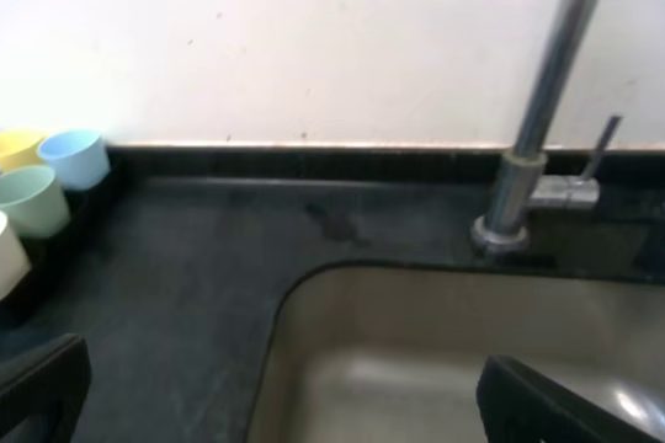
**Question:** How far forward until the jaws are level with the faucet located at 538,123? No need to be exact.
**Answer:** 28 centimetres

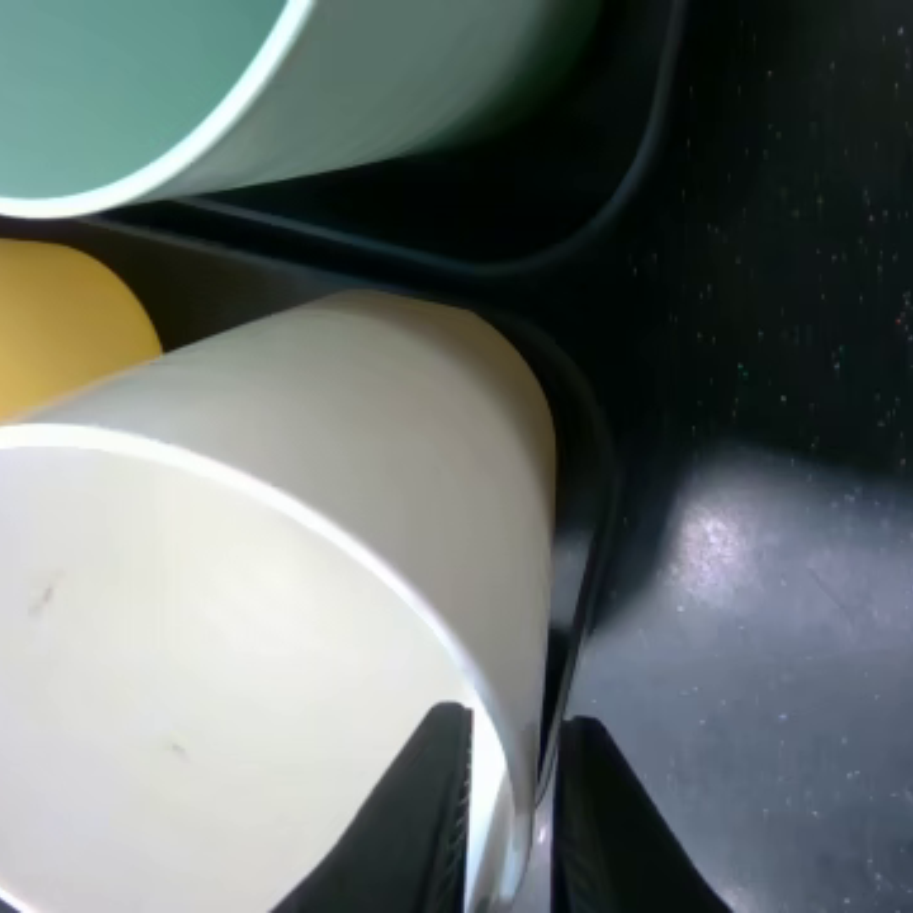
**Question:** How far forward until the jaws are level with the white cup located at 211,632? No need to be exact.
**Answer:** 3 centimetres

